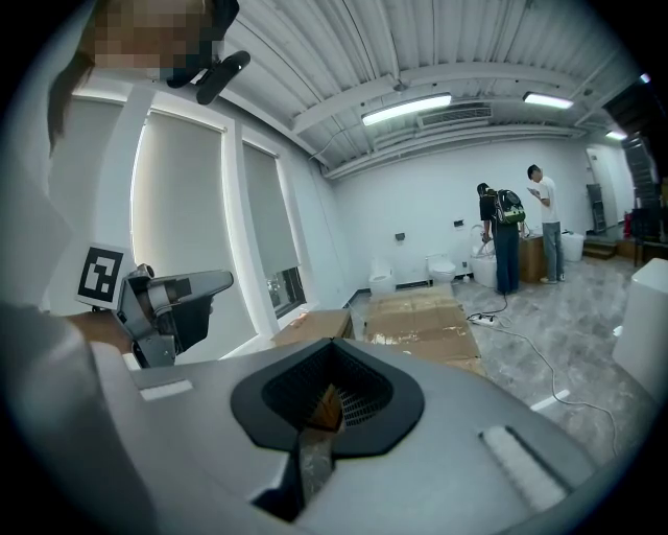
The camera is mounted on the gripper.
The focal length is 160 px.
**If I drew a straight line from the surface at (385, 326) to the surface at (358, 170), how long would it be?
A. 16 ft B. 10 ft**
B

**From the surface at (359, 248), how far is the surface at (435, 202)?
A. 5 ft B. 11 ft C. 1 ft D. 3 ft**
A

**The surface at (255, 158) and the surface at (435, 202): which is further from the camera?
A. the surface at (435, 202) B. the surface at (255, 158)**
A

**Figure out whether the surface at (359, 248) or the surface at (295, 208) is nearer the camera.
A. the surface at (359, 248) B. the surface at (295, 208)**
B

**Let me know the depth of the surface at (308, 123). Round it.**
5 ft

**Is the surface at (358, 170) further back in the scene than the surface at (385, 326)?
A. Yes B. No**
A

